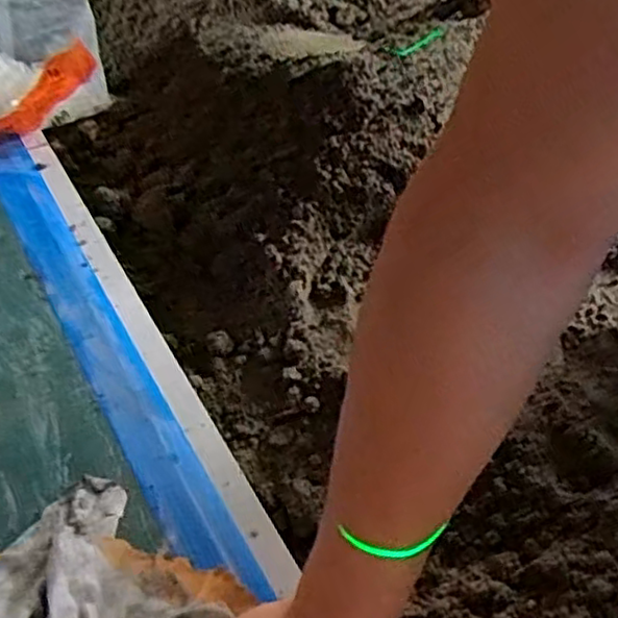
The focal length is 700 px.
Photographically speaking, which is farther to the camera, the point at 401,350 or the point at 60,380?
the point at 60,380

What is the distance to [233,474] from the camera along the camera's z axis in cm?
49.2

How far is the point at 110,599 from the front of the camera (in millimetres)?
409

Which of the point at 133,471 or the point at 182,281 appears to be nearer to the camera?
the point at 133,471

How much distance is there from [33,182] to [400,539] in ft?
1.704

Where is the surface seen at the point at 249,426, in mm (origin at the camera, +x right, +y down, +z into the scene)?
(-49, 97, 577)

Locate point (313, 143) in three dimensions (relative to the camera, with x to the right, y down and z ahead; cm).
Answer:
(0.4, -15.2, 65.7)

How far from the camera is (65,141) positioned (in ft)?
2.558

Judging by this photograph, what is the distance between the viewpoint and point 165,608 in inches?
16.62

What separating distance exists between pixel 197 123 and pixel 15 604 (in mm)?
485

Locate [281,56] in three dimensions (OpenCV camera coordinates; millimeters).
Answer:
(-27, -251, 718)

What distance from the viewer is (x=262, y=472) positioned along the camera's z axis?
55.1 centimetres

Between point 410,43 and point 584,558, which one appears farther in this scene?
point 410,43

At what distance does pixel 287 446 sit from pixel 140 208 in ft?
0.938

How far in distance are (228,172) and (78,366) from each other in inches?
9.87

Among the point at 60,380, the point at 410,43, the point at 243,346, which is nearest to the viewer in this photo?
the point at 60,380

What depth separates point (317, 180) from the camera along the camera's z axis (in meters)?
0.632

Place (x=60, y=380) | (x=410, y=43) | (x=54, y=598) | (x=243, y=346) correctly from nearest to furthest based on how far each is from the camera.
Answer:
(x=54, y=598), (x=60, y=380), (x=243, y=346), (x=410, y=43)

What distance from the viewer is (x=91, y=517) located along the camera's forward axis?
0.454 metres

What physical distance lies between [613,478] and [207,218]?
41.6cm

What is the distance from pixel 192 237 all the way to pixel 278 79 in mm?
178

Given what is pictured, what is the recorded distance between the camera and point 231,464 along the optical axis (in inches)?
19.51

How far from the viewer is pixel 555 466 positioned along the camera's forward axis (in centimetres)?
53.7
